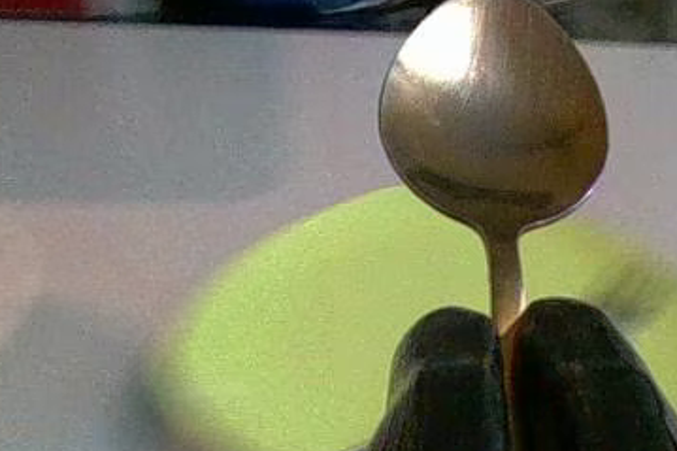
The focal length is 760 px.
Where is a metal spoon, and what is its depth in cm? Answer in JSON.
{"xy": [489, 100], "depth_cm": 12.6}
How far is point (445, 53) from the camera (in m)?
0.127
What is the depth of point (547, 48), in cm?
12.9
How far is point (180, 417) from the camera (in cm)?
26.5
